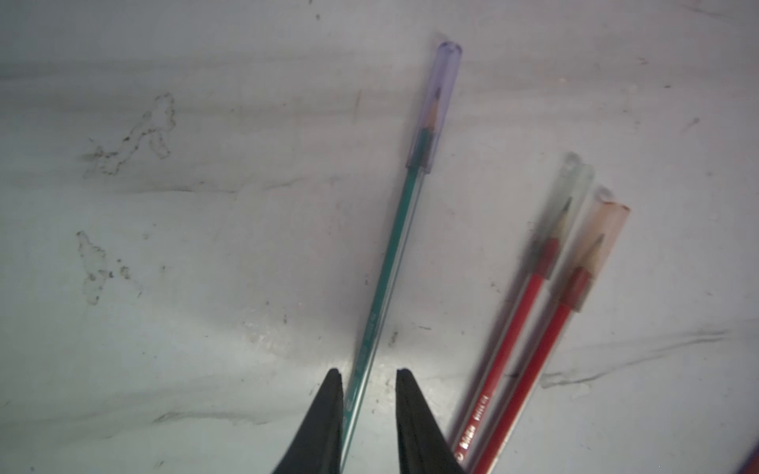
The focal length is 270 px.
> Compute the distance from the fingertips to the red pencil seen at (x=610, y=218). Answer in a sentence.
The red pencil seen at (x=610, y=218) sits 12.5 centimeters from the gripper's fingertips.
